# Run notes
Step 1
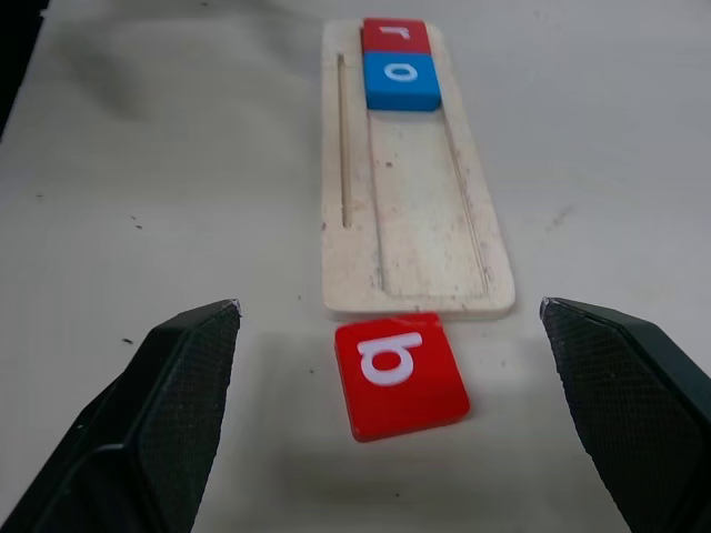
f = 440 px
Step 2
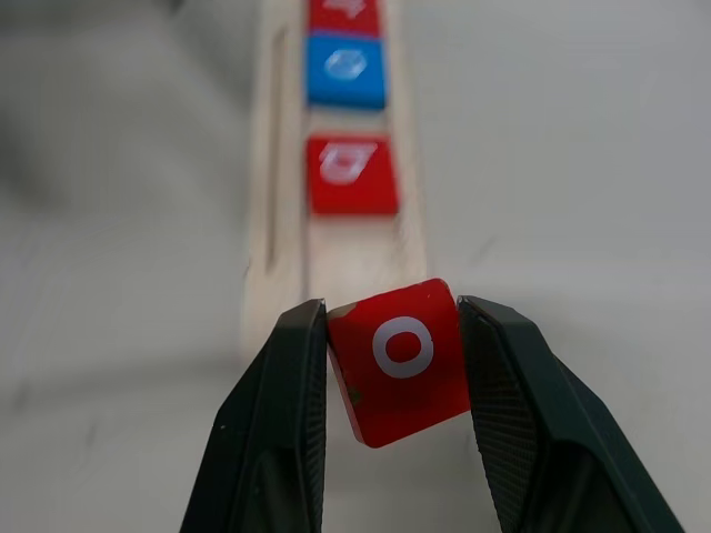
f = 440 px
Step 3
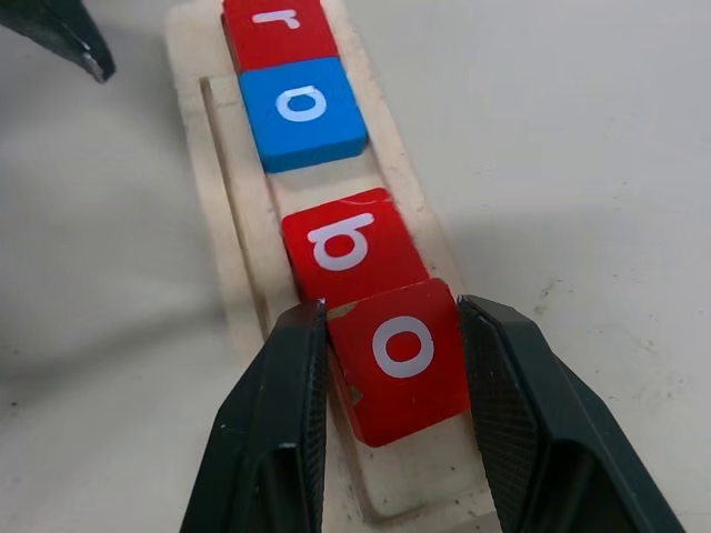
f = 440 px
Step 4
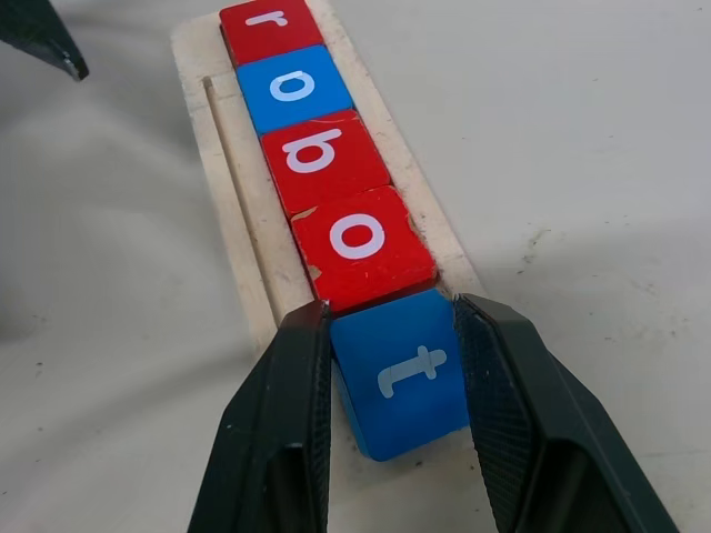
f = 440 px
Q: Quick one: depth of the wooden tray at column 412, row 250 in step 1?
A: 14.2 cm
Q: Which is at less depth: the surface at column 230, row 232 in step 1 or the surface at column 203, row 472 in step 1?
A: the surface at column 203, row 472 in step 1
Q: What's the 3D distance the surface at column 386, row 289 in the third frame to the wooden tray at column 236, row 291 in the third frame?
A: 4.0 cm
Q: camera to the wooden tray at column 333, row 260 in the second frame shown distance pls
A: 14.5 cm
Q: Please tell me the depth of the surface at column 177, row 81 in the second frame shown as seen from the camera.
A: 16.5 cm
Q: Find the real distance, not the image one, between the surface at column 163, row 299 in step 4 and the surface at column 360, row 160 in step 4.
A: 6.6 cm
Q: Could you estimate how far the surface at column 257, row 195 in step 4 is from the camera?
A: 12.9 cm
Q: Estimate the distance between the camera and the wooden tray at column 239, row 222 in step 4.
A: 12.7 cm
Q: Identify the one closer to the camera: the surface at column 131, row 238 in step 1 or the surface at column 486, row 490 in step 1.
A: the surface at column 486, row 490 in step 1
